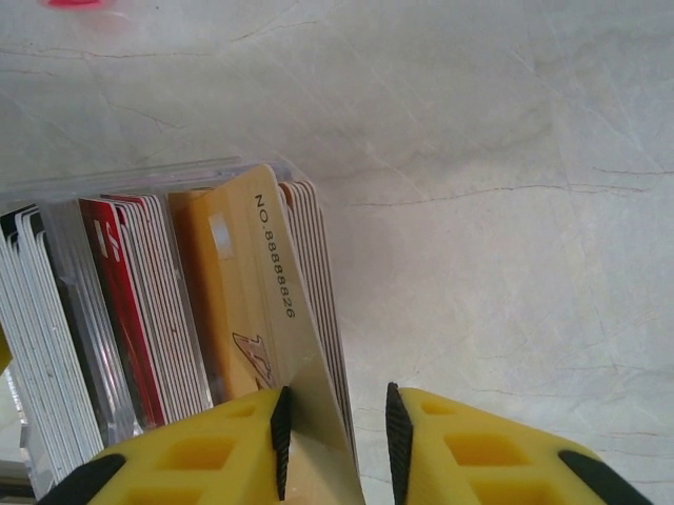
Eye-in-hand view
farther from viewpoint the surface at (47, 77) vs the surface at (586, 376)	the surface at (586, 376)
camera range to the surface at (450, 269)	166 millimetres
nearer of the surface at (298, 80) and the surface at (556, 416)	the surface at (298, 80)
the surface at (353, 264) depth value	165 millimetres
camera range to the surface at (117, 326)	113 millimetres
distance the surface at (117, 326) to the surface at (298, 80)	101 millimetres
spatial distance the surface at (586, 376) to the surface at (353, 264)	115 millimetres
